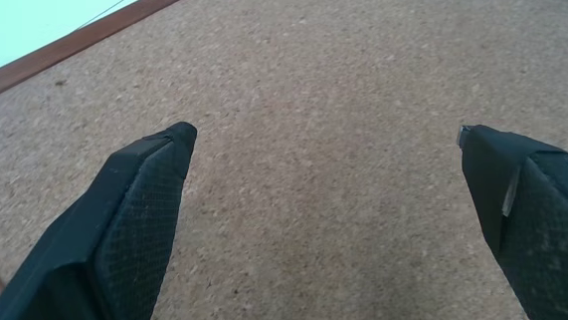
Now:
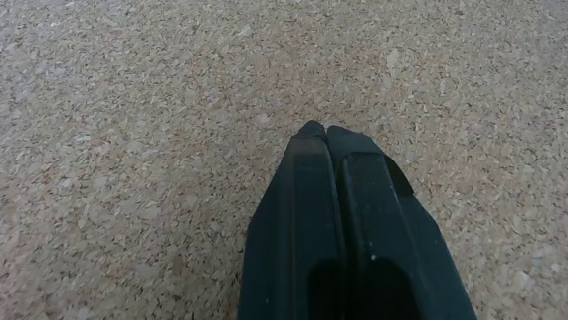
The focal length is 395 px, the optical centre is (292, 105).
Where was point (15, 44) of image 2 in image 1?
[266, 41]
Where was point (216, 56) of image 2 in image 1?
[374, 67]
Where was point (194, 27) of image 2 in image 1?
[362, 50]
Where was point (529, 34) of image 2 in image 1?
[566, 92]
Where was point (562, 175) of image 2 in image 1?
hidden
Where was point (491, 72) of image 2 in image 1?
[535, 107]
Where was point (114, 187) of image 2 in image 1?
[321, 117]
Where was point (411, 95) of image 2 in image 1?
[482, 108]
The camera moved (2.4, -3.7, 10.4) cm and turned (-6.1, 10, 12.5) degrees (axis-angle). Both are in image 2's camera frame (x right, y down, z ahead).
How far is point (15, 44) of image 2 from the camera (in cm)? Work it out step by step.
Same point in image 1: (266, 41)
Lens distortion: small
Without the rotation = (266, 41) rotated by (6.1, -10, -12.5) degrees = (175, 10)
Parallax in x = 175 - 15 = 160 px
Pixels from centre = 175 - 292 = -117 px
Depth = (focal length × move right - pixels from centre × move ahead) / parallax = (395 × 2.4 - (-117) × 10.4) / 160 = (948 - (-1216.8)) / 160 = 2164.8 / 160 = 13.5 cm
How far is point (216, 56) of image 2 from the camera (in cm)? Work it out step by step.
Same point in image 1: (374, 67)
Lens distortion: small
Without the rotation = (374, 67) rotated by (6.1, -10, -12.5) degrees = (291, 16)
Parallax in x = 291 - 216 = 75 px
Pixels from centre = 291 - 292 = -1 px
Depth = (focal length × move right - pixels from centre × move ahead) / parallax = (395 × 2.4 - (-1) × 10.4) / 75 = (948 - (-10.4)) / 75 = 958.4 / 75 = 12.8 cm
